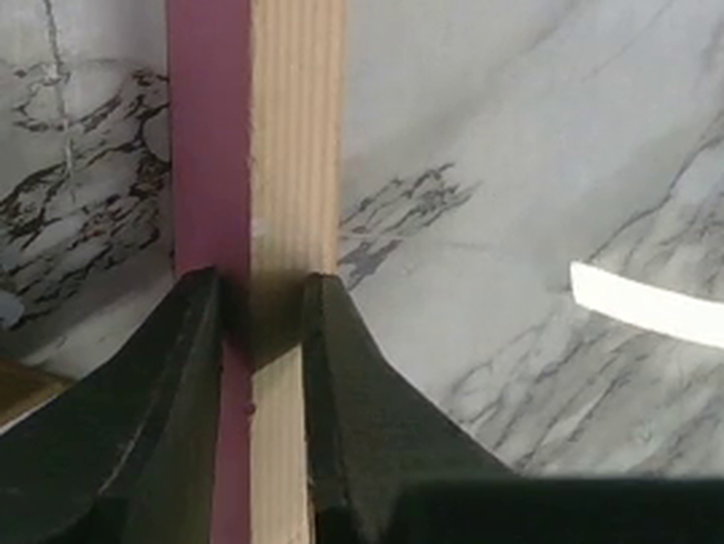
Question: Could you check if the point at [719, 305] is closer to the camera than 40 centimeters? Yes or no?
Answer: yes

Question: Estimate how far the point at [719, 305] lies from the point at [507, 340] in the physical scene. Measure in centimeters.
Answer: 8.9 centimeters

Question: Estimate how far from the lens the point at [507, 340] is. Measure in centimeters.
Answer: 22.7 centimeters

Question: Depth ordering question: the point at [219, 316] in front of the point at [582, 251] relative to the camera? Yes or no?
Answer: yes

